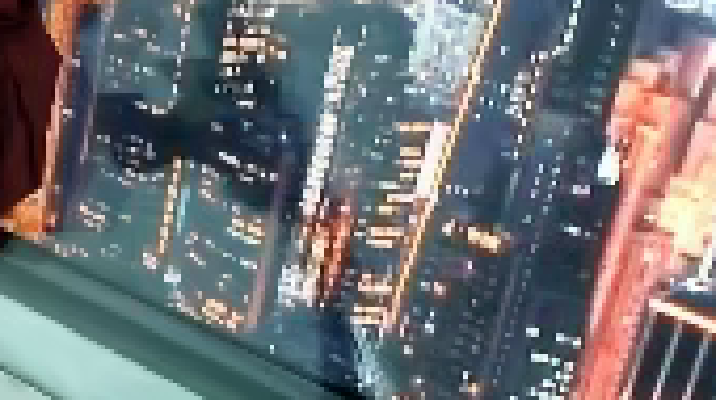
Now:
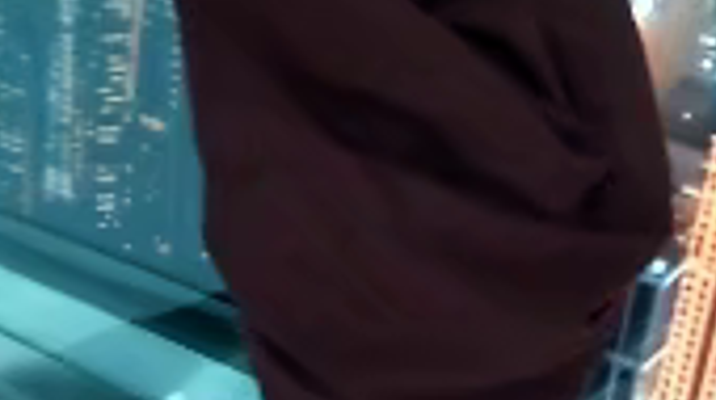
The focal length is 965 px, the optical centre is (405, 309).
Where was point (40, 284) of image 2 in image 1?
[117, 350]
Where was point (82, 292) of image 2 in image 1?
[168, 365]
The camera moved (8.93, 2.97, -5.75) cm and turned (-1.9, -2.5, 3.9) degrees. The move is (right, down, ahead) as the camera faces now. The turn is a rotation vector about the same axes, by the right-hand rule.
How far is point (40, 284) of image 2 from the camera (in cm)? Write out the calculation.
Match in image 1: (117, 350)
Lens distortion: small
Without the rotation = (117, 350) rotated by (1.9, 2.5, -3.9) degrees = (165, 336)
Parallax in x = 165 - 40 = 125 px
Pixels from centre = 165 - 405 = -240 px
Depth = (focal length · move right - pixels from centre · move ahead) / parallax = (965 · 8.93 - (-240) · (-5.75)) / 125 = (8617.45 - 1380) / 125 = 7237.45 / 125 = 57.9 cm
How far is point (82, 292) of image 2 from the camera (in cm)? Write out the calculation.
Match in image 1: (168, 365)
Lens distortion: small
Without the rotation = (168, 365) rotated by (1.9, 2.5, -3.9) degrees = (216, 347)
Parallax in x = 216 - 82 = 134 px
Pixels from centre = 216 - 405 = -189 px
Depth = (focal length · move right - pixels from centre · move ahead) / parallax = (965 · 8.93 - (-189) · (-5.75)) / 134 = (8617.45 - 1086.75) / 134 = 7530.7 / 134 = 56.2 cm
